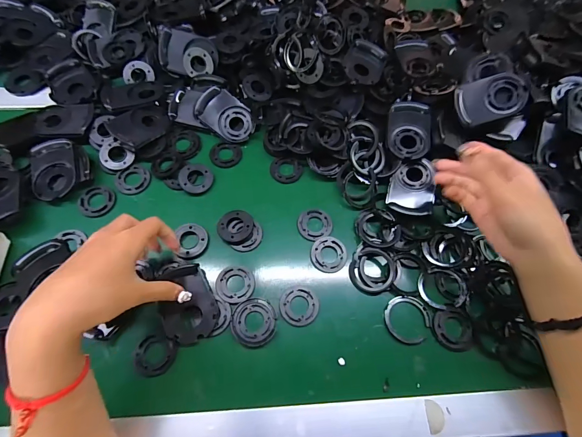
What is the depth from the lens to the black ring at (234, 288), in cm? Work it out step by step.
Edges: (214, 285), (255, 285)
Actual size parallel to the image plane ≈ 4.7 cm
Size in the image = 255 - 214 = 41 px
Focal length ≈ 310 px
Depth = focal length * actual size / size in the image = 310 * 4.7 / 41 = 35.5 cm
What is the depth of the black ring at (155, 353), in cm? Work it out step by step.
Edges: (134, 355), (176, 355)
Actual size parallel to the image plane ≈ 4.4 cm
Size in the image = 176 - 134 = 42 px
Depth = focal length * actual size / size in the image = 310 * 4.4 / 42 = 32.5 cm
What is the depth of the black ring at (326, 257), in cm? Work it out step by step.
Edges: (328, 236), (328, 273)
Actual size parallel to the image plane ≈ 4.6 cm
Size in the image = 273 - 236 = 37 px
Depth = focal length * actual size / size in the image = 310 * 4.6 / 37 = 38.5 cm
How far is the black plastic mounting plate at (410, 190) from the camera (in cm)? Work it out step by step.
Edges: (416, 160), (416, 215)
Actual size parallel to the image plane ≈ 7.3 cm
Size in the image = 215 - 160 = 55 px
Depth = focal length * actual size / size in the image = 310 * 7.3 / 55 = 41.1 cm
